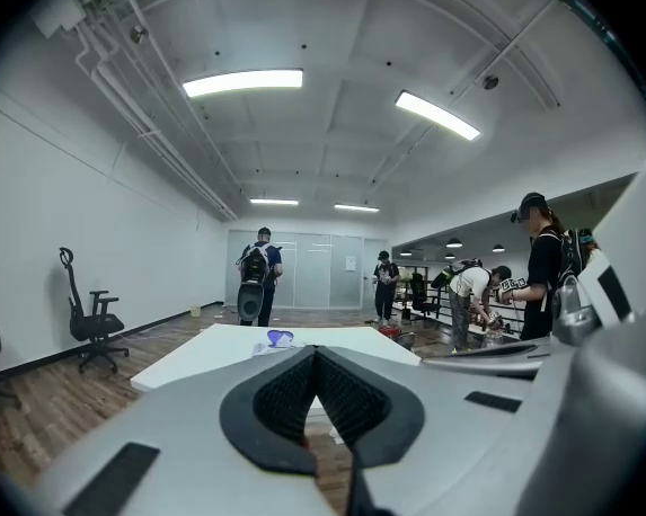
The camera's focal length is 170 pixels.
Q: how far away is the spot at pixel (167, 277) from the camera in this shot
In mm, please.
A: About 2394 mm.
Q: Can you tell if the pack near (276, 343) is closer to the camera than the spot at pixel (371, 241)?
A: Yes.
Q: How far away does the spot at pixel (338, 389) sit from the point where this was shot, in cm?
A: About 7.4 cm.
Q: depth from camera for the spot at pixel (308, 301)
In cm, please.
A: About 488.4 cm.
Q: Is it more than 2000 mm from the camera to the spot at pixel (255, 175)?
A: Yes.
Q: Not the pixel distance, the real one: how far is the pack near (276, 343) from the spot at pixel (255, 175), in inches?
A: About 179.1 in.
